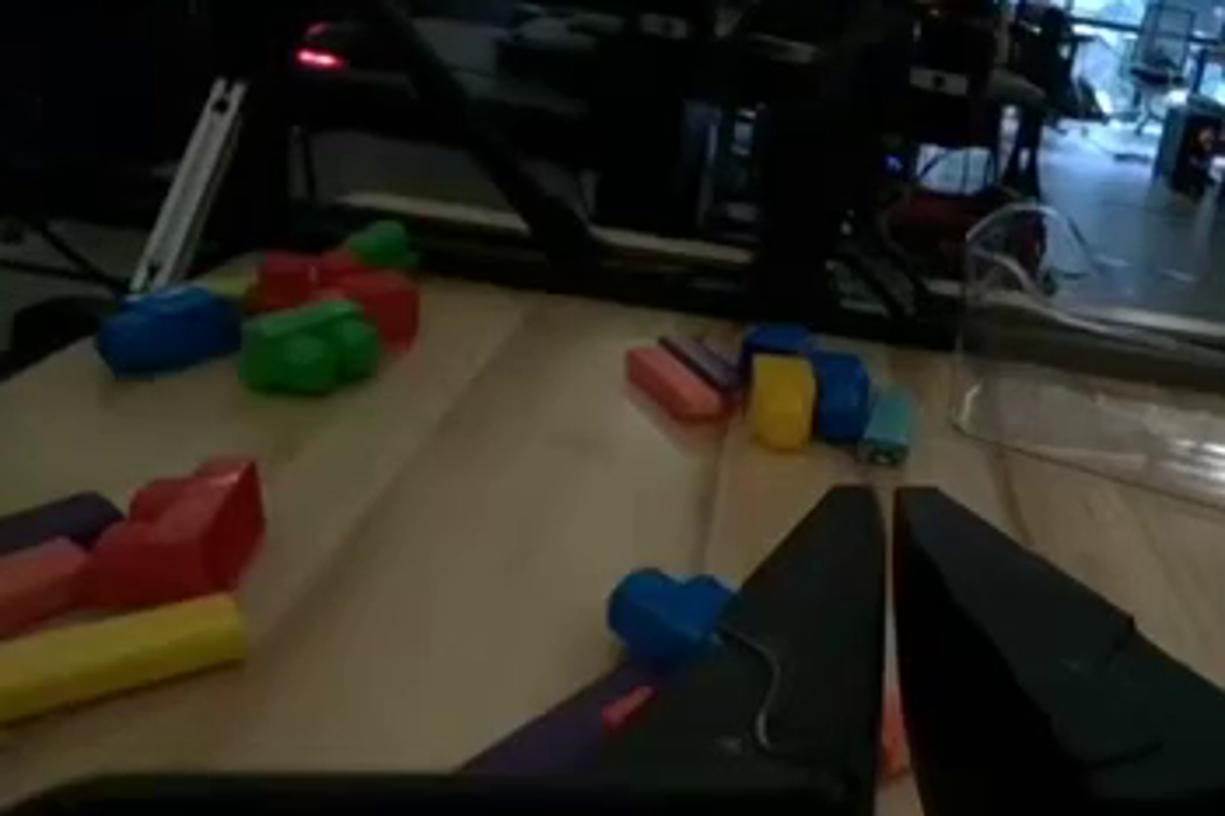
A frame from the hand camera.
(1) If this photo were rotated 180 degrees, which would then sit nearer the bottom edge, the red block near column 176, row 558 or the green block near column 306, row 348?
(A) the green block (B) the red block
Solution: A
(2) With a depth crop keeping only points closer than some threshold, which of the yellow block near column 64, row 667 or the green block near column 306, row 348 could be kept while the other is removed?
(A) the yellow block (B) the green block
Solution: A
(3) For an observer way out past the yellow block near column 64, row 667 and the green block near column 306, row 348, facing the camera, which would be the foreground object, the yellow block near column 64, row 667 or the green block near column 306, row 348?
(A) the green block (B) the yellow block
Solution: A
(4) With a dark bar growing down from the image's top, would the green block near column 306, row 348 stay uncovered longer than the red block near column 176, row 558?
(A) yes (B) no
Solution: B
